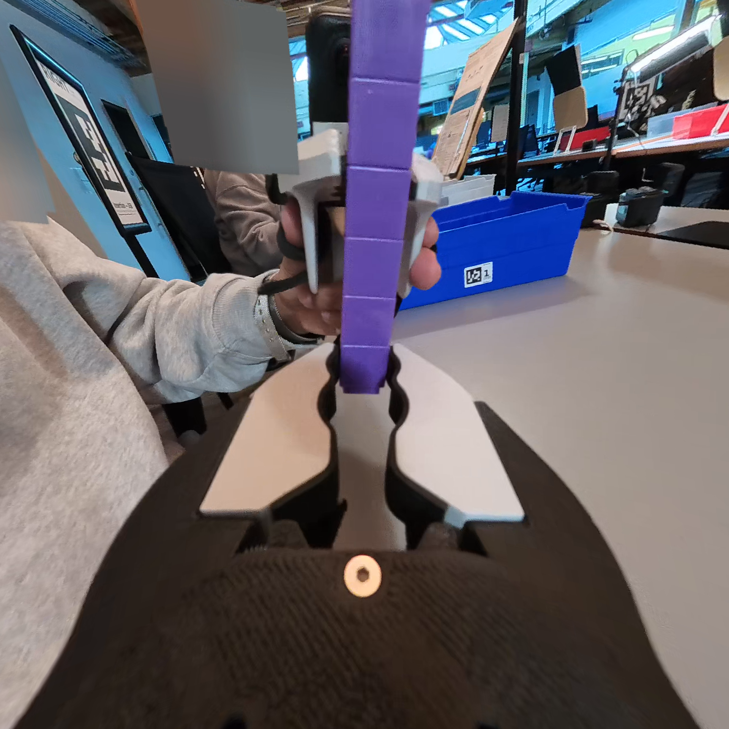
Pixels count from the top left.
Operator: Which object lies further away from the lens, the surface at (131, 190) or the surface at (40, 40)? Tell me briefly.
Robot: the surface at (40, 40)
Operator: ok so the surface at (683, 649) and the surface at (21, 437), which one is further away from the camera in this shot
Tell me briefly.
Robot: Looks like the surface at (21, 437).
Operator: The surface at (683, 649) to the surface at (131, 190), how far? Tell me briefly.
Robot: Somewhere around 1132 millimeters.
Operator: The surface at (659, 600) nearer to the lens than the surface at (225, 312)? (yes/no)
Robot: Yes.
Operator: What is the depth value of the surface at (209, 332)? Tell me briefly.
Robot: 302 millimeters.
